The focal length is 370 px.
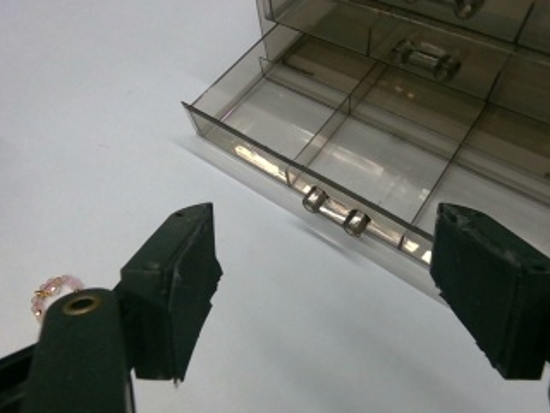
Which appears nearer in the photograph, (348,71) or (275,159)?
(275,159)

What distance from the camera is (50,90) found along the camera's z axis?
11.79 inches

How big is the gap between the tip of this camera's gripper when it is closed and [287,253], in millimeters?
90

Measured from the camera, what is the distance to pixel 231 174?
0.23m

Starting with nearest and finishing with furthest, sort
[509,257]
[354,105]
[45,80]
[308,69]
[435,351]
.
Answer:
[509,257]
[435,351]
[354,105]
[308,69]
[45,80]

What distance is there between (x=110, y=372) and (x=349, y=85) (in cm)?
24.4

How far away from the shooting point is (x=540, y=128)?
0.22 m

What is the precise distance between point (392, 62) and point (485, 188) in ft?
0.29

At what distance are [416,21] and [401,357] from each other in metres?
0.16

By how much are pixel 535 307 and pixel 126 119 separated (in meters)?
0.27

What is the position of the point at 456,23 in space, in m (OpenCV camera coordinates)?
(0.085, -0.085, 0.169)

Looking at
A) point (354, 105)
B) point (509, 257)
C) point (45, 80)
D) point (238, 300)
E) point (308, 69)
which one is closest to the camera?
point (509, 257)

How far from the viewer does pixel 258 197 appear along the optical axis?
22.1 cm

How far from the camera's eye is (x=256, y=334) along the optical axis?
0.590 ft

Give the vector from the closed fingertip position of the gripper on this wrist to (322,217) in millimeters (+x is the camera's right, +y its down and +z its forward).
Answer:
(12, 0, 97)

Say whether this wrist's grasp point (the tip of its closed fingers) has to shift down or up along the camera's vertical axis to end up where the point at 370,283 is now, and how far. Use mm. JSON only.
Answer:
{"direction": "down", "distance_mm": 32}

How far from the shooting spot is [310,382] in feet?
0.54

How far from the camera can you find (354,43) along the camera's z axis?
0.21 m

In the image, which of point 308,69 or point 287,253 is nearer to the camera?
point 287,253

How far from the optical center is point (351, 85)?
25.8 centimetres

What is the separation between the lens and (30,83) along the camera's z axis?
0.31 m

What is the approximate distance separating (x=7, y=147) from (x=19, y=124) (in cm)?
2.1

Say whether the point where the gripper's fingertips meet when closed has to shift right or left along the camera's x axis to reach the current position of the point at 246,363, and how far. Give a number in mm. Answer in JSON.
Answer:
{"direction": "left", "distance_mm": 27}

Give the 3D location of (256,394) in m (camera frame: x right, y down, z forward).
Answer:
(-0.008, 0.084, 0.166)

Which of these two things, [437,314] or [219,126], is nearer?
[437,314]

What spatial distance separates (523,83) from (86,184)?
252mm

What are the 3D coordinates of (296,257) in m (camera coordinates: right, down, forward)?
(0.012, 0.027, 0.198)
